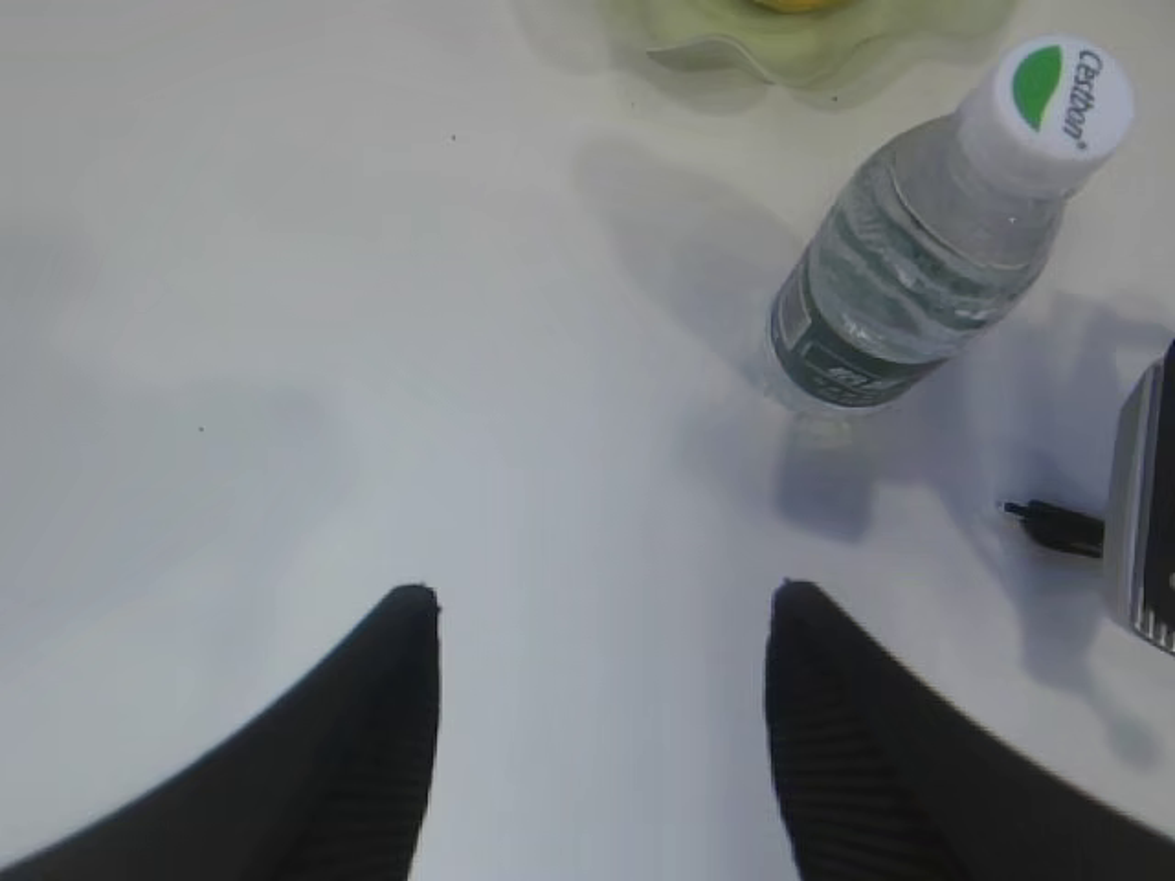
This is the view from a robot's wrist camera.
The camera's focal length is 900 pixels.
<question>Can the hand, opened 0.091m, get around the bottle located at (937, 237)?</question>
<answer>yes</answer>
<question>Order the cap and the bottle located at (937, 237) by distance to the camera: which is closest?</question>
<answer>cap</answer>
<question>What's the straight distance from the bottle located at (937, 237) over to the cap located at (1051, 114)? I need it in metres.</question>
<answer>0.04</answer>
